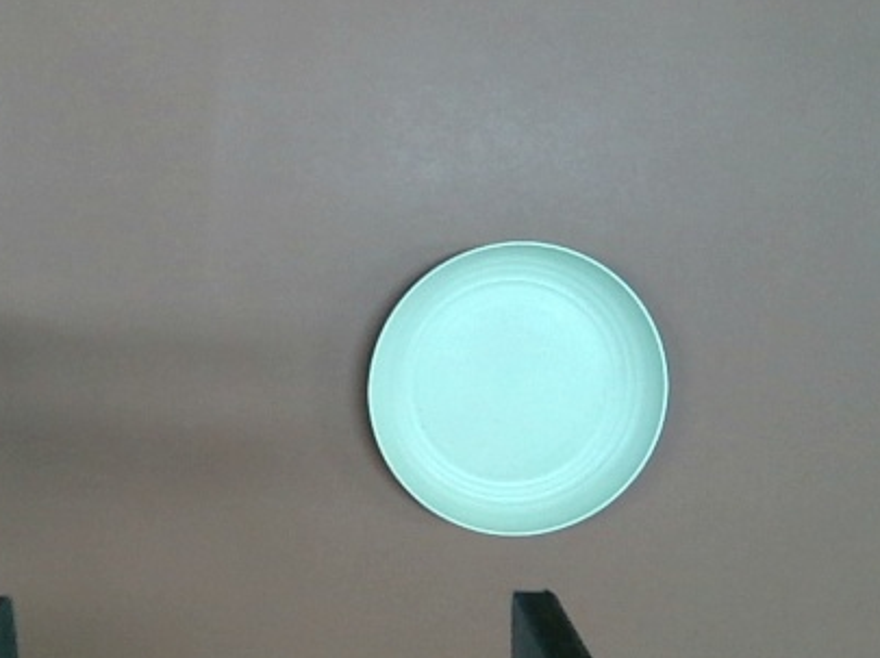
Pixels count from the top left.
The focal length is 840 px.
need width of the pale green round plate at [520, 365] Approximately 22.5 centimetres
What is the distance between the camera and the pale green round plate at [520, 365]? Approximately 64.3 centimetres
